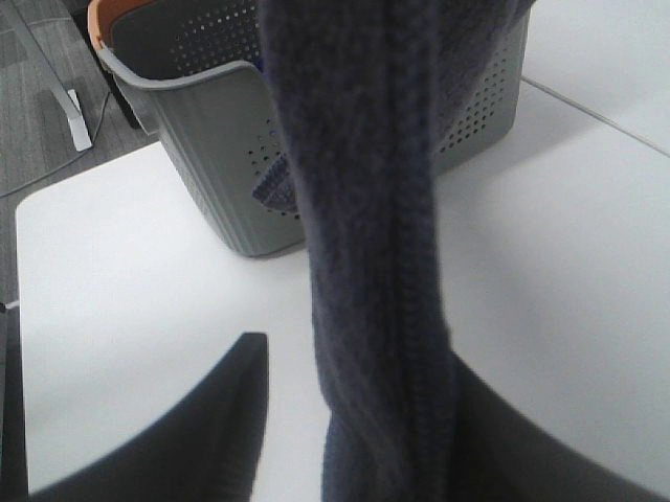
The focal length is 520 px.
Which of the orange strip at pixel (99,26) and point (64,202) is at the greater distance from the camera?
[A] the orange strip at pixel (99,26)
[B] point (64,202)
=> [B]
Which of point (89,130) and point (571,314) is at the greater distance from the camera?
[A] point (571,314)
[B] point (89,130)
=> [B]
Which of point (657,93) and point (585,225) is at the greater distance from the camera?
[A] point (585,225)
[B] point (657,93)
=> [B]
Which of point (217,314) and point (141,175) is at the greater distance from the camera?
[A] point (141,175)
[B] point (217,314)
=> [A]
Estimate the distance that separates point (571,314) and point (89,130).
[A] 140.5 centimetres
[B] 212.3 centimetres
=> [B]
